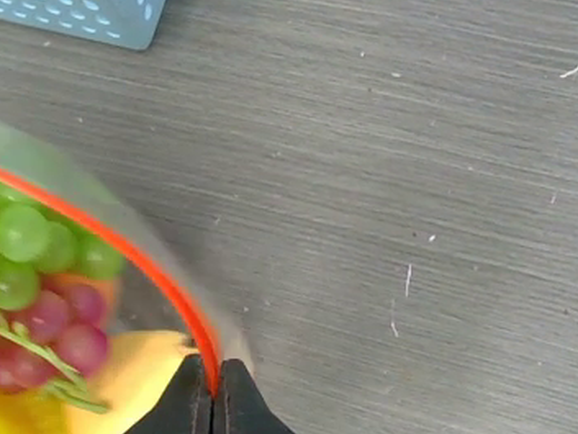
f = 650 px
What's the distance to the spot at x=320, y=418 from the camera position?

0.327 meters

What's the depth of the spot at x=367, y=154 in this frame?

0.357 meters

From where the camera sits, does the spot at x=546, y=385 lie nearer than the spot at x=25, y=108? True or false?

True

